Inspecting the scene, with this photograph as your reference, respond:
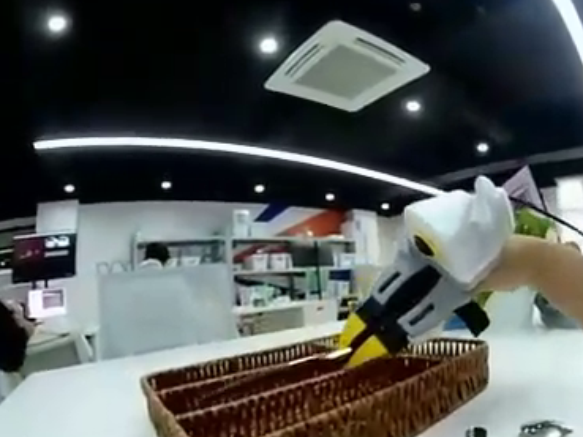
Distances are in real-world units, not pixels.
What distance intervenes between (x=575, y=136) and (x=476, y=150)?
1.40m

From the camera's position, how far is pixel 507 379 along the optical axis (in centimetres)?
31.0

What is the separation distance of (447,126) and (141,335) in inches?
146.40

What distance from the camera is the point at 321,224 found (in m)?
5.77

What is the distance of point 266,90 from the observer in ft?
9.93

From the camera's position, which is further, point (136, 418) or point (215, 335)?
point (215, 335)

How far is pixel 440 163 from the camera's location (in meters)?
4.47

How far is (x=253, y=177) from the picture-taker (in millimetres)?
5180

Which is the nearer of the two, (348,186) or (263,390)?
(263,390)

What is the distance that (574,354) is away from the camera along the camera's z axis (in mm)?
350

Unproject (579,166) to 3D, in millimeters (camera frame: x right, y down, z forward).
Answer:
(3911, -1089, 3464)

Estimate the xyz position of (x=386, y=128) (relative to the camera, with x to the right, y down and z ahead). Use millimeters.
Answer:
(1032, -1090, 3715)

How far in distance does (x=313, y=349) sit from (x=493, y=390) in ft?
0.86

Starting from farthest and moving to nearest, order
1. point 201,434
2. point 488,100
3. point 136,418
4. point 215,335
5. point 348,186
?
point 348,186 > point 488,100 > point 215,335 > point 136,418 > point 201,434

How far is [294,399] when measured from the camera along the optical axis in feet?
0.87

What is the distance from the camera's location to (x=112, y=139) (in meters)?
3.36

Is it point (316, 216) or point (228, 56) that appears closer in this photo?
point (228, 56)

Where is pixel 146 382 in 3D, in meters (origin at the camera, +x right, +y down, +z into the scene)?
(-0.167, 0.160, 0.306)

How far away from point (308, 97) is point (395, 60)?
2.719ft

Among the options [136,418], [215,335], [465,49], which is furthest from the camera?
[465,49]

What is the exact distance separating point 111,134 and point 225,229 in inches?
105.54

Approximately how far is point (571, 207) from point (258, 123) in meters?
4.22

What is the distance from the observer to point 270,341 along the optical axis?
2.833 feet
